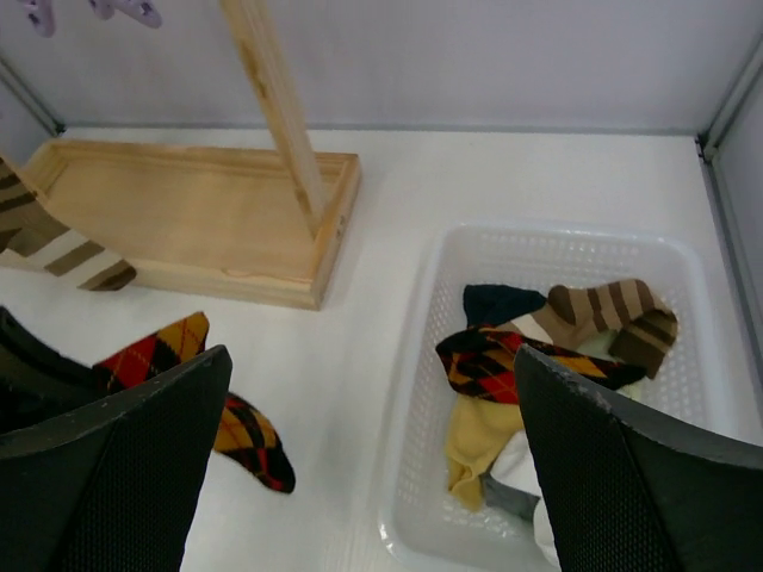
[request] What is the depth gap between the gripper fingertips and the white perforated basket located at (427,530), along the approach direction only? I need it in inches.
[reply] 0.9 inches
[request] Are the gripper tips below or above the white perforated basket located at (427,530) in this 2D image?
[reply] above
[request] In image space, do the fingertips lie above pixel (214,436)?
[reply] yes
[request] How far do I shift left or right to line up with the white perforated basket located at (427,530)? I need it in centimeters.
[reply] right: 4.5 centimeters
